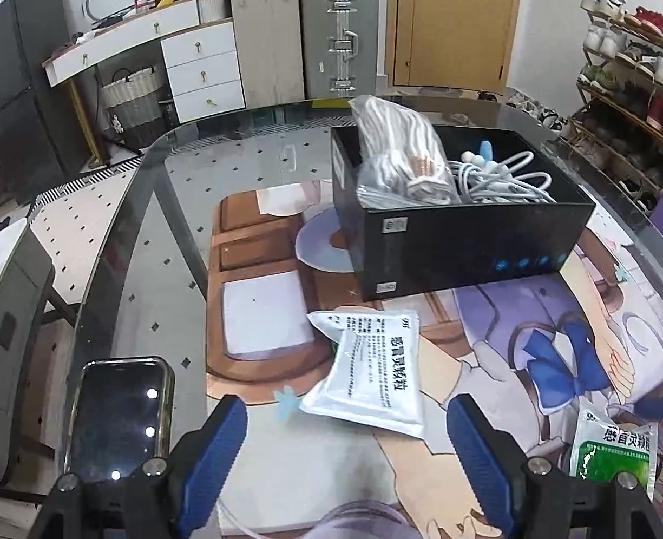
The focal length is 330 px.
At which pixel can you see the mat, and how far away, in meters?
[263,427], 0.162 meters

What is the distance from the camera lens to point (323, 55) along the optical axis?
52.17 inches

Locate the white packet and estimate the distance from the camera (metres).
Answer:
(369,370), 0.170 metres

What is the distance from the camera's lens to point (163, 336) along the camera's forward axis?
219mm

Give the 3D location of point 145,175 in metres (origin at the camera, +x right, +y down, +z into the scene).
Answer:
(-0.258, -0.137, 0.399)

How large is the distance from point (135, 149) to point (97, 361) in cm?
179.3

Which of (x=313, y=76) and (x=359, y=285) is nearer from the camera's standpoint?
(x=359, y=285)

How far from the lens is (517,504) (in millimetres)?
52

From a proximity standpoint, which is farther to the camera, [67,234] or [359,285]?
[67,234]

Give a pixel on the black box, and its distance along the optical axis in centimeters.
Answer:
[464,246], 19.5 centimeters

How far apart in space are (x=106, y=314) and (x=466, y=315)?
0.944 feet

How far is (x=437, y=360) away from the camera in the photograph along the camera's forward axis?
0.186 m

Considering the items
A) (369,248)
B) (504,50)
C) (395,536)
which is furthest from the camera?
(504,50)

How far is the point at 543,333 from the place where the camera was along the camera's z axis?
194 millimetres

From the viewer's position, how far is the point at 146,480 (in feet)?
0.193

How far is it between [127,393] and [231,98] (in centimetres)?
160.5

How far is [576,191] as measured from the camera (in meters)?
0.196

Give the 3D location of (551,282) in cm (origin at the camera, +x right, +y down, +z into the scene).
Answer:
(17.7, 0.5, 22.6)

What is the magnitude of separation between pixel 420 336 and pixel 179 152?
46.8 cm

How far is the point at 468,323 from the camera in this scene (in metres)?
0.203
